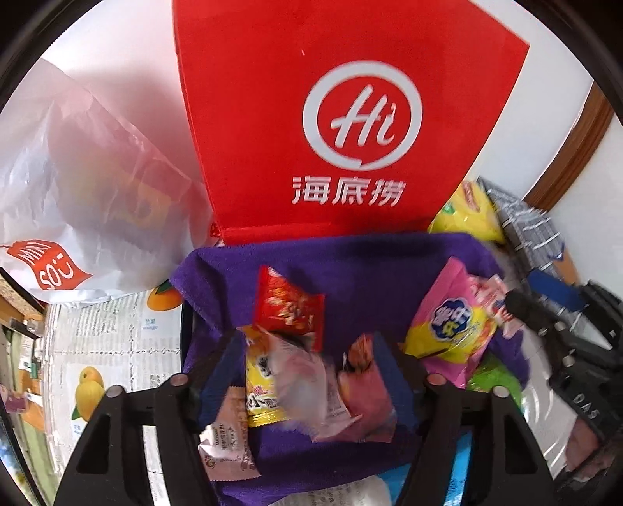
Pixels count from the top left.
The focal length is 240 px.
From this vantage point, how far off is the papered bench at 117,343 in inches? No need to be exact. 7 inches or so.
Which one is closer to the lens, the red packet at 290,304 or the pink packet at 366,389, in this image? Closer: the pink packet
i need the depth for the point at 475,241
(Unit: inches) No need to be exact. I'd estimate 10 inches.
